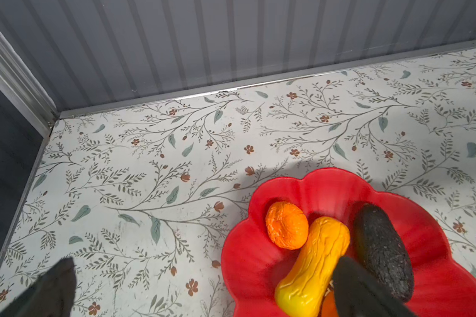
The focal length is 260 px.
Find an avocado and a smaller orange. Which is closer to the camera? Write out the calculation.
Avocado: pixel (381, 254), depth ≈ 28.1 cm
Smaller orange: pixel (286, 222), depth ≈ 31.1 cm
Depths: 28.1 < 31.1
Closer: avocado
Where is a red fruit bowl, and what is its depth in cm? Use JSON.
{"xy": [451, 300], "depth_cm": 25.8}
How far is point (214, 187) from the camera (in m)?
0.41
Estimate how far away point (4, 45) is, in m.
0.48
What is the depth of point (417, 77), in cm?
48.9
